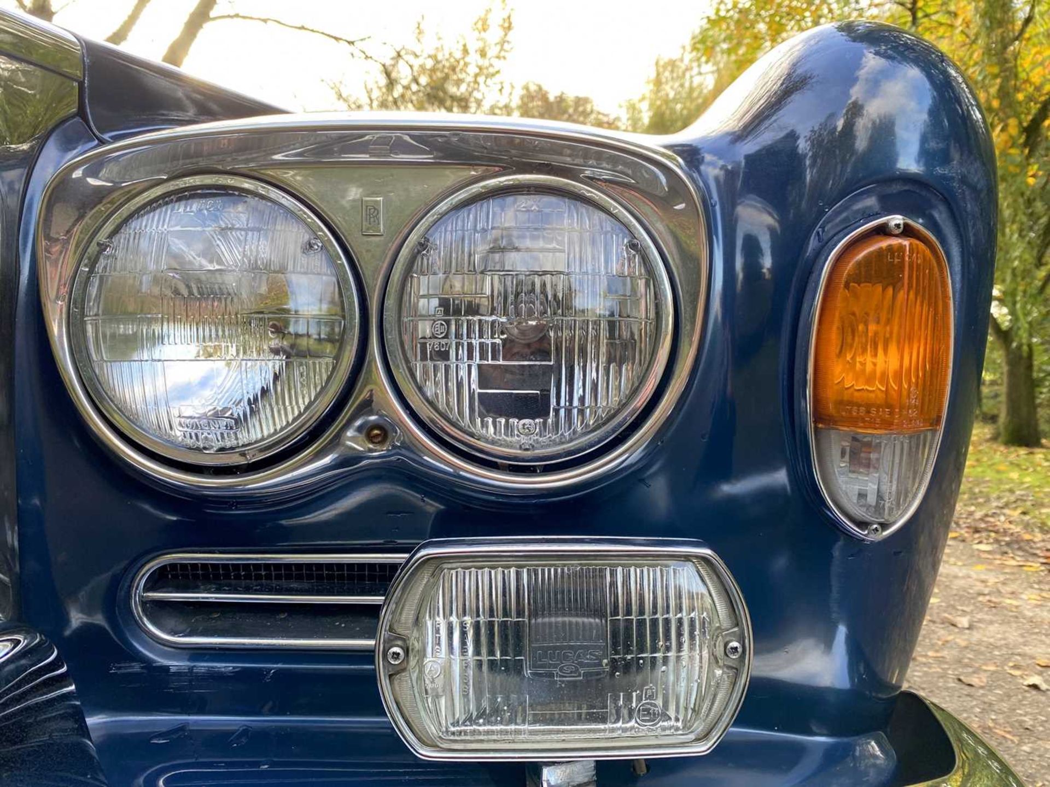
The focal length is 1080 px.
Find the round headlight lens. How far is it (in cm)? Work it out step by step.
Position in the image: (213, 320)
Endpoints: (140, 442), (289, 198)
Apparent size = sqrt((289 - 140)^2 + (442 - 198)^2) = 286 px
Physical size ≈ 14.5 cm
Distance from the camera = focal length * physical size / apparent size = 1080 * 14.5 / 286 = 54.8 cm
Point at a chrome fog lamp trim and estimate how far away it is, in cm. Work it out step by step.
Position in the image: (536, 556)
Endpoints: (378, 638), (750, 638)
Apparent size = 750 - 378 = 372 px
Physical size ≈ 17.5 cm
Distance from the camera = focal length * physical size / apparent size = 1080 * 17.5 / 372 = 50.8 cm
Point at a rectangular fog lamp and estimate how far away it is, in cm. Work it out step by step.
Position in the image: (562, 649)
Endpoints: (376, 652), (748, 645)
Apparent size = sqrt((748 - 376)^2 + (652 - 645)^2) = 372 px
Physical size ≈ 17.8 cm
Distance from the camera = focal length * physical size / apparent size = 1080 * 17.8 / 372 = 51.7 cm
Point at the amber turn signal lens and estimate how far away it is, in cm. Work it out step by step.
Position in the image: (883, 338)
Endpoints: (870, 433), (898, 235)
Apparent size = sqrt((898 - 870)^2 + (433 - 235)^2) = 200 px
Physical size ≈ 9.7 cm
Distance from the camera = focal length * physical size / apparent size = 1080 * 9.7 / 200 = 52.4 cm
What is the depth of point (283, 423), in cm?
55.6
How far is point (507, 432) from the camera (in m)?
0.553
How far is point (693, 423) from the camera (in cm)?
54.7
